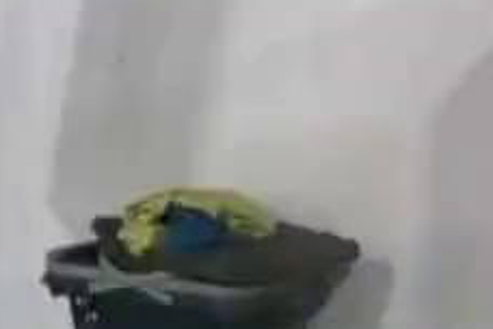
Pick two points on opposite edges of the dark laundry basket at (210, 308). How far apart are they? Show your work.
Physical size ≈ 45.8 cm
Opposite edges: (47, 275), (306, 324)
Apparent size = √((306 - 47)² + (324 - 275)²) = 264 px
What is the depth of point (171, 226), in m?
1.13
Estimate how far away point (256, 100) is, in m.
1.41
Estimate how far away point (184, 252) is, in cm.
112.8
